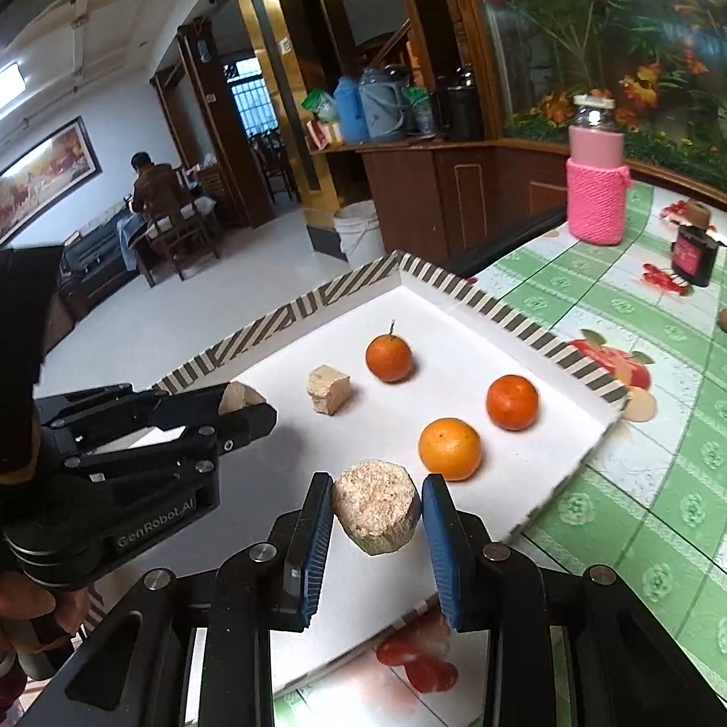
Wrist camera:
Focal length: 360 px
Reading this image like a line of English text, which would you reach first, the small wooden block seen at (x=328, y=387) or the orange seen at (x=450, y=444)?

the small wooden block

Consider two claims. First: the round beige chunk seen at (x=376, y=499) is farther from the lens than the orange seen at (x=450, y=444). Second: the orange seen at (x=450, y=444) is farther from the lens than the round beige chunk seen at (x=376, y=499). Which one is correct, the second claim or the first claim?

the second claim

